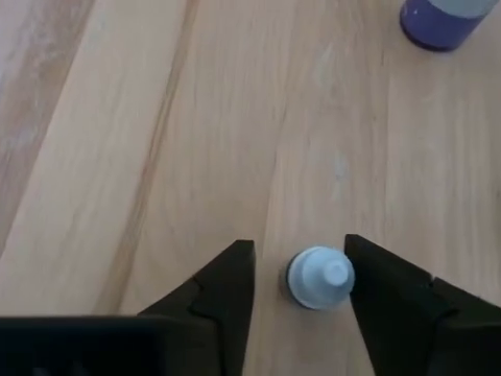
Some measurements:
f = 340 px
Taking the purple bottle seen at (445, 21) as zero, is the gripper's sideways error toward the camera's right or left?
left
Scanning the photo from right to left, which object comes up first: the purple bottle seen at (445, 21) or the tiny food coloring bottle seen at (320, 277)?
the purple bottle
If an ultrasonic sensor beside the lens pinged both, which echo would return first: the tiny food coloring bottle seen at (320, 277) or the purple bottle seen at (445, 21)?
the tiny food coloring bottle
